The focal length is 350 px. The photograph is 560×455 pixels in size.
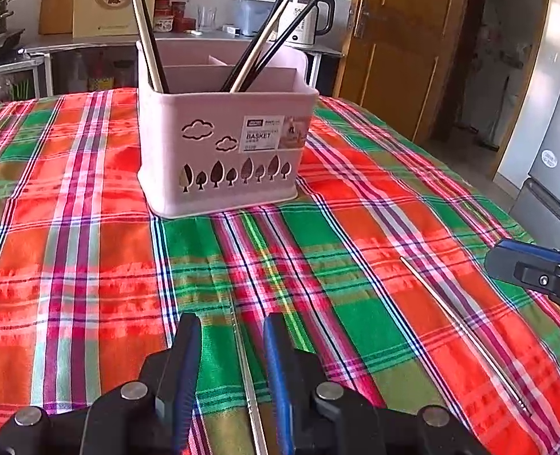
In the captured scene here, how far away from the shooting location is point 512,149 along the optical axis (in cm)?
242.6

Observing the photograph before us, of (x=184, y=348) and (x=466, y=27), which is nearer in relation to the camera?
(x=184, y=348)

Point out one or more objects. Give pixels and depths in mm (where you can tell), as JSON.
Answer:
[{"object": "kettle", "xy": [309, 24]}, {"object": "metal shelf", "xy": [107, 40], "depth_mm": 967}, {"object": "plaid tablecloth", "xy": [39, 267], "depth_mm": 210}, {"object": "wooden door", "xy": [406, 10], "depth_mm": 1314}, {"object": "metal chopstick", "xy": [260, 433], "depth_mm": 163}, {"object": "pink utensil basket", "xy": [223, 150], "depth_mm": 284}]

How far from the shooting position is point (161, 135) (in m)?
0.252

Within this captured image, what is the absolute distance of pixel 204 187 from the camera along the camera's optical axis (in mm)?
298

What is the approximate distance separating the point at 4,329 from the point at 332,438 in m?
0.211

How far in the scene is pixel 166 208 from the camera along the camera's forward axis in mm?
290

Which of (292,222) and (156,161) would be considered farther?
(292,222)

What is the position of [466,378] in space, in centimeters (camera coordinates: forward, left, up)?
(21.4, -13.9, -10.7)

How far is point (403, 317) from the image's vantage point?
0.829 ft

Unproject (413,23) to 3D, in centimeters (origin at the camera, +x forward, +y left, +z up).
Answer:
(138.0, -66.2, 95.6)

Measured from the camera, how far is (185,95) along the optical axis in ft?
0.776

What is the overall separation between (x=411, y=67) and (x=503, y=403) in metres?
1.708

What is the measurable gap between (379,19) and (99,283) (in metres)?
1.526

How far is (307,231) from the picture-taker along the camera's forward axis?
0.313 m

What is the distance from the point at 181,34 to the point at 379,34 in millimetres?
841

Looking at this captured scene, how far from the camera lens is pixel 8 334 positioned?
0.540 ft

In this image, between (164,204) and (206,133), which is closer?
(206,133)
